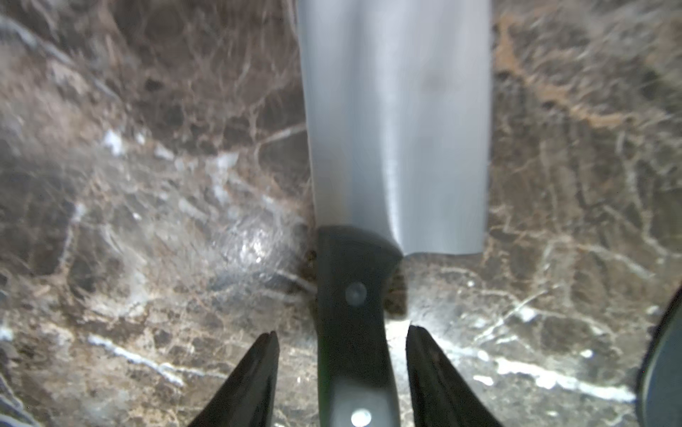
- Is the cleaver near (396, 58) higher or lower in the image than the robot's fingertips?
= higher
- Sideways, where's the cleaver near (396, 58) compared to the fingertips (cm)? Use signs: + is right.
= +2.1
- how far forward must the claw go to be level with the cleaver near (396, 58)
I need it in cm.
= 3.4
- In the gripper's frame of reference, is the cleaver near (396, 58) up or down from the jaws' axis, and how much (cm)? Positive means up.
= +9.4
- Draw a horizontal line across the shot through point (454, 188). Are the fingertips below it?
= yes
